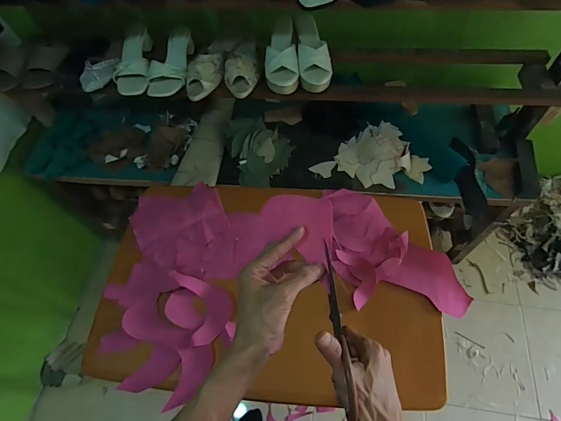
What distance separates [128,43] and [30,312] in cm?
102.9

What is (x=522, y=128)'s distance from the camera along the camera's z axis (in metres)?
1.004

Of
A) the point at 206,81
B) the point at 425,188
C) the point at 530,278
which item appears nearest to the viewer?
the point at 206,81

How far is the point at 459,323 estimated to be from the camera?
1.369 m

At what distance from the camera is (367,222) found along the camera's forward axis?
2.728 ft

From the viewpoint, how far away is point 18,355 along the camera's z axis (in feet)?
4.159

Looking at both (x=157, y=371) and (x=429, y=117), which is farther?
(x=429, y=117)

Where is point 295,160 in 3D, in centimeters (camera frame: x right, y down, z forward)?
(4.6, -15.3, 105.3)

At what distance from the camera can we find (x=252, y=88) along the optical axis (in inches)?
34.13

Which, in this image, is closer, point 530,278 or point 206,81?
point 206,81

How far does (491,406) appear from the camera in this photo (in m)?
1.236

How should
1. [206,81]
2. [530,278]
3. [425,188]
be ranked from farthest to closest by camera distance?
[530,278], [425,188], [206,81]

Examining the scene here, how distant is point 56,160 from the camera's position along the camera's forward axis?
1.081m

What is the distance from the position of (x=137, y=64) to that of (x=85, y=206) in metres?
0.689

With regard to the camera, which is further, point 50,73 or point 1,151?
point 1,151

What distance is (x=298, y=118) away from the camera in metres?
1.147

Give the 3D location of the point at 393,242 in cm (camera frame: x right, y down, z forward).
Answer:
(26.7, 7.4, 80.5)

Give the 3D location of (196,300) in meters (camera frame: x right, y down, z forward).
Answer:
(-0.183, 0.197, 0.766)

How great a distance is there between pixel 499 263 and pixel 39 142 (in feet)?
5.992

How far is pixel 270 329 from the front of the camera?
1.232 ft

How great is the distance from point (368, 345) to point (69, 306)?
4.728 ft

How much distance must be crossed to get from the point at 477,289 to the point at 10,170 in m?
1.781

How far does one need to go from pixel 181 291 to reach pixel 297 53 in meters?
0.631
